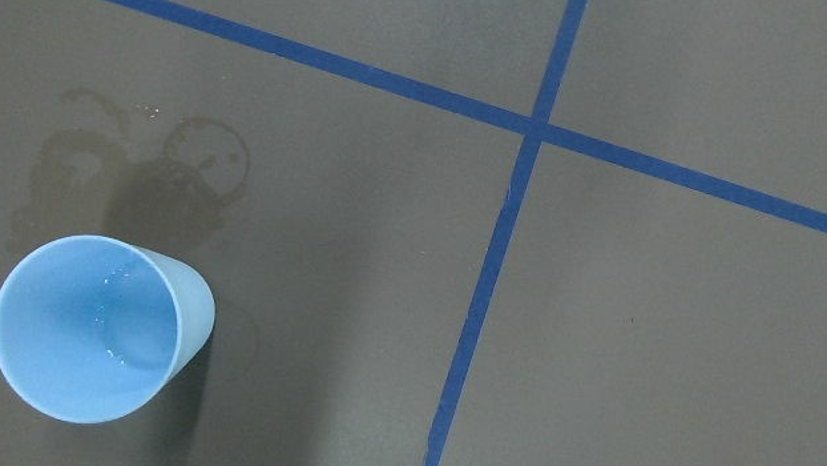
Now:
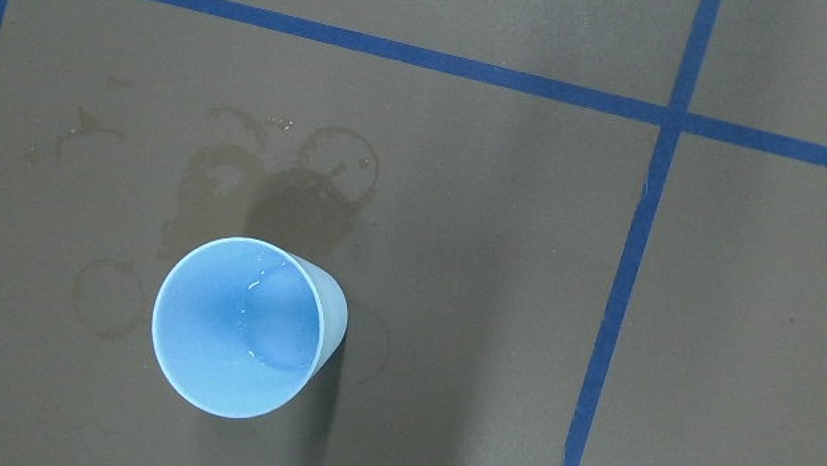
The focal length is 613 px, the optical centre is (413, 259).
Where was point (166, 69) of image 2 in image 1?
[17, 45]
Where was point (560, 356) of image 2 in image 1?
[426, 352]
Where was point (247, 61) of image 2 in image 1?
[109, 43]
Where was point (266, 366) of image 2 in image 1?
[126, 365]
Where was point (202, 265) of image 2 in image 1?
[50, 262]
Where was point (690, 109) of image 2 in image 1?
[551, 121]
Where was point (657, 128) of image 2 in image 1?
[520, 137]
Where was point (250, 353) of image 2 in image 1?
[108, 351]
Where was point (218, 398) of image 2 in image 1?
[67, 402]
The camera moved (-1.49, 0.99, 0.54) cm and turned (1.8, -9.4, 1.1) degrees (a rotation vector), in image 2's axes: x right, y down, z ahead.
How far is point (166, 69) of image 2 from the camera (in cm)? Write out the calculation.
In image 1: (17, 45)
Lens distortion: small
Without the rotation = (17, 45) rotated by (-1.8, 9.4, -1.1) degrees = (147, 89)
Parallax in y = 89 − 69 = 20 px
Pixels from centre = 89 − 259 = -170 px
Depth = (focal length × move down − pixels from centre × move ahead) ÷ parallax = (613 × 0.99 − (-170) × 0.54) ÷ 20 = (606.87 − (-91.8)) ÷ 20 = 698.67 ÷ 20 = 34.9 cm
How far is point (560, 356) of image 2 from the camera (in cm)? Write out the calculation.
In image 1: (426, 352)
Lens distortion: small
Without the rotation = (426, 352) rotated by (-1.8, 9.4, -1.1) degrees = (530, 372)
Parallax in x = 530 − 560 = -30 px
Pixels from centre = 530 − 413 = 117 px
Depth = (focal length × move right − pixels from centre × move ahead) ÷ parallax = (613 × (-1.49) − 117 × 0.54) ÷ (-30) = (-913.37 − 63.18) ÷ (-30) = -976.55 ÷ (-30) = 32.6 cm
